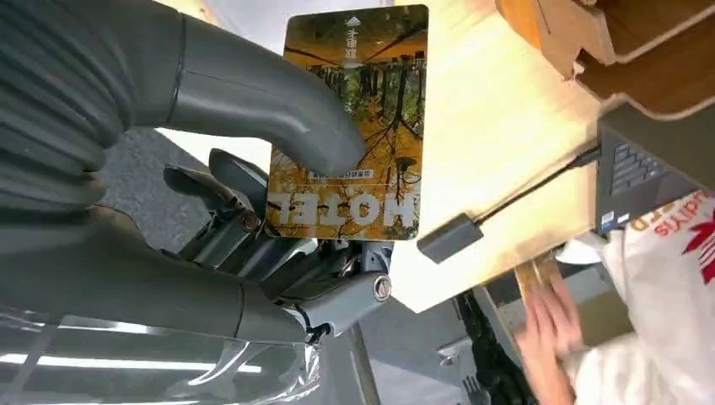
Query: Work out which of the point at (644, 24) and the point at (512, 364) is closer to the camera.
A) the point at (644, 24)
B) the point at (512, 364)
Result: A)
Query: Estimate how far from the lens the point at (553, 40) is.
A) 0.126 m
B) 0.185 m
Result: B)
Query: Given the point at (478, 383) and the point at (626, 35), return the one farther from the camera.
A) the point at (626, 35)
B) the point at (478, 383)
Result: B)
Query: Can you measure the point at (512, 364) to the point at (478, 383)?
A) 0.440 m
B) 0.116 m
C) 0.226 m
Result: C)
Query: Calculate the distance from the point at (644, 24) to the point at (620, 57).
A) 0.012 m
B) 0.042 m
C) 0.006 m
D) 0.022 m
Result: D)
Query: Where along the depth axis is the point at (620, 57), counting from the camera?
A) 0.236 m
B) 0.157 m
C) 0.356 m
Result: B)
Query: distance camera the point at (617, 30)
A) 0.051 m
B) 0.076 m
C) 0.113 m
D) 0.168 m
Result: D)
